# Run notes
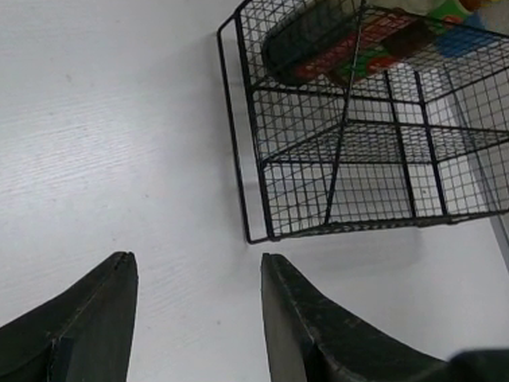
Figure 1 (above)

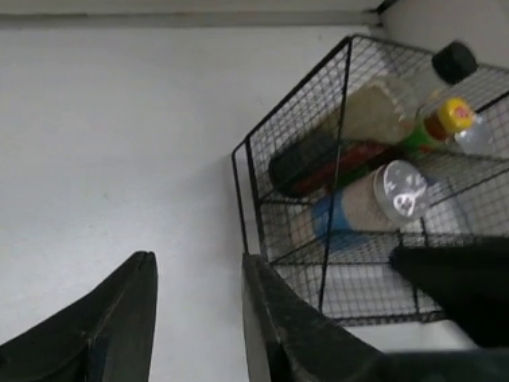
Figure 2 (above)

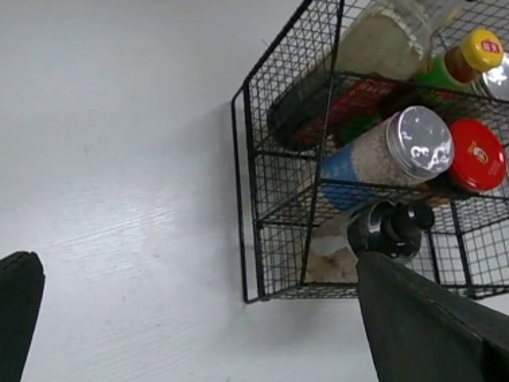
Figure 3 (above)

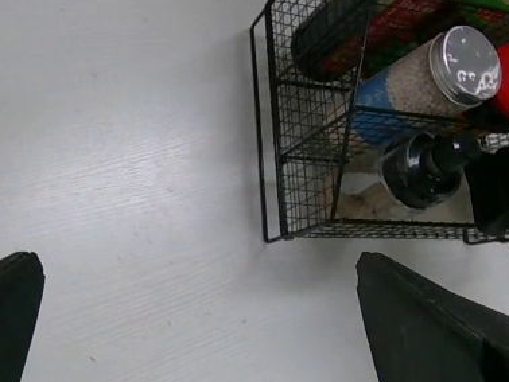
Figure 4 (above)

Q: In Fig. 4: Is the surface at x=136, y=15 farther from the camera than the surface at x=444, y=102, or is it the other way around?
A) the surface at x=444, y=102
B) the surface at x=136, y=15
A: B
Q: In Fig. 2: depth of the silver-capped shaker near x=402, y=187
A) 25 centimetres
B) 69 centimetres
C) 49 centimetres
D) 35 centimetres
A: C
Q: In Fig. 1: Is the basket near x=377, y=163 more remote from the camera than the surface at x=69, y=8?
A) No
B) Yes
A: B
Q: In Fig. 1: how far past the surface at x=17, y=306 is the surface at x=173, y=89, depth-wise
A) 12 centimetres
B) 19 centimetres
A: A
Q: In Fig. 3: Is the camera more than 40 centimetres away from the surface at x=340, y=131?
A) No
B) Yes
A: B
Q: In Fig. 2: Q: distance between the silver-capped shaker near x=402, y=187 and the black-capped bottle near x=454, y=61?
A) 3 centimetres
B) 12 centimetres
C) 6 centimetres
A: B
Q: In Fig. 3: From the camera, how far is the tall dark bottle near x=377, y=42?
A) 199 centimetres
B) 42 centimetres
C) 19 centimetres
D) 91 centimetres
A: B
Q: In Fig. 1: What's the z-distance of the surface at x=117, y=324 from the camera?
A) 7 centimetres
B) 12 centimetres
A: B
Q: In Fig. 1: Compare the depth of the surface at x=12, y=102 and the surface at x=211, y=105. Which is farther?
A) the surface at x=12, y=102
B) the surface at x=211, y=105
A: B
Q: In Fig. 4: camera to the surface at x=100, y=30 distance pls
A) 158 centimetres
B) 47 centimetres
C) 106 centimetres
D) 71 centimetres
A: B
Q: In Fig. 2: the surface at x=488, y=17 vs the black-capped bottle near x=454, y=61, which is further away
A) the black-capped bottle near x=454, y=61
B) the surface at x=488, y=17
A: B
